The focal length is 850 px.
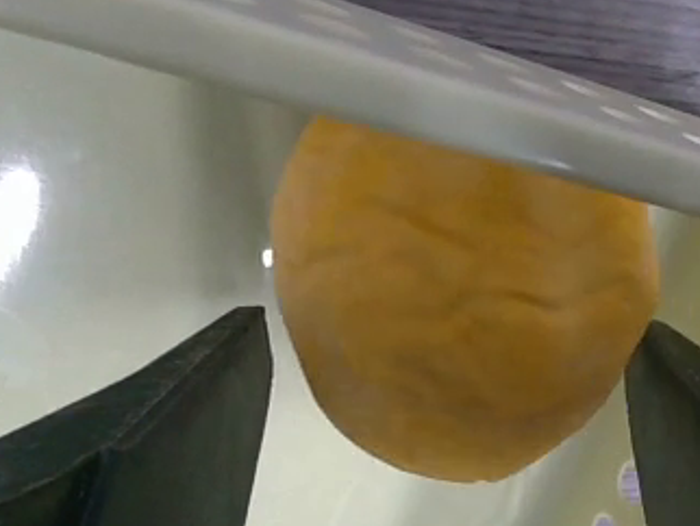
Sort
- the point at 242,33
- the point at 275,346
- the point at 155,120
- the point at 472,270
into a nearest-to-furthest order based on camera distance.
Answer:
the point at 242,33
the point at 472,270
the point at 155,120
the point at 275,346

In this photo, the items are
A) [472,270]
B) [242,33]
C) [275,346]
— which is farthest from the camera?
[275,346]

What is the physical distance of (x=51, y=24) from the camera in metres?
0.062

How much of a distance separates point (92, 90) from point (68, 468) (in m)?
0.080

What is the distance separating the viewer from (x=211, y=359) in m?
0.121

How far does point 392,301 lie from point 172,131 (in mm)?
55

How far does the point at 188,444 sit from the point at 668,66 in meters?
0.111

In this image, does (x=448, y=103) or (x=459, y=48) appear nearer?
(x=448, y=103)

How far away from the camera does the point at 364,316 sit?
123 millimetres

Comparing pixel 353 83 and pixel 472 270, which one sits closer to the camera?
pixel 353 83

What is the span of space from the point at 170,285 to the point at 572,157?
0.108 metres

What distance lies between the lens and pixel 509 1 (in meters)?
0.148

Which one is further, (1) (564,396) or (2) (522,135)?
(1) (564,396)

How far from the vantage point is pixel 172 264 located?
6.40 inches

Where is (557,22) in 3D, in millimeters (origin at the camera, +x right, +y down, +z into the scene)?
(38, -44, 150)

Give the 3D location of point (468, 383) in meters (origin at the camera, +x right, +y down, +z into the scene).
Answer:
(0.017, 0.017, 0.122)

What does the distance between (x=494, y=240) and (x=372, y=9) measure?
5.2 centimetres

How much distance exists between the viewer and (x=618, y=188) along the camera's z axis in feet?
0.240

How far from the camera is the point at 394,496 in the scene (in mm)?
196

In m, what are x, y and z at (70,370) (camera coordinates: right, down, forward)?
(-0.053, 0.020, 0.171)

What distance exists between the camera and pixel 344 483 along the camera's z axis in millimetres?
192

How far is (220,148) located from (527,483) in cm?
10.7

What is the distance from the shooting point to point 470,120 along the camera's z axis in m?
0.070
